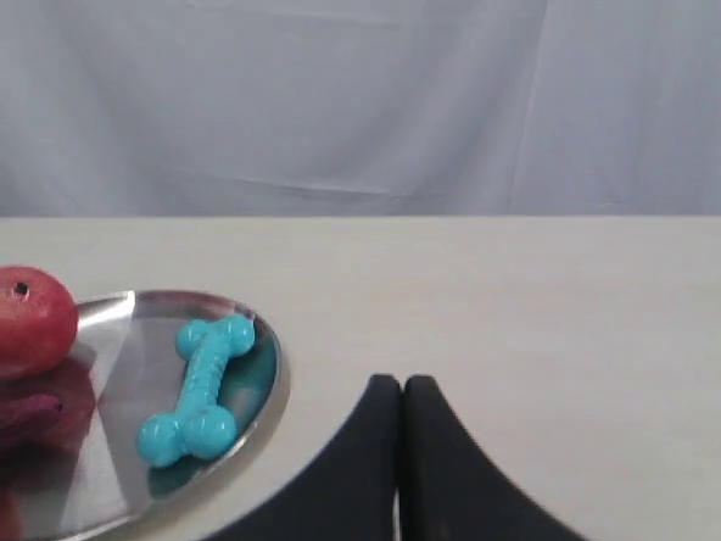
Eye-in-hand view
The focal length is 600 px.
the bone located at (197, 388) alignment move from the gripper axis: 12.7 centimetres to the left, then 14.4 centimetres down.
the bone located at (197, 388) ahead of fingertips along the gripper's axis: 25.4 centimetres.
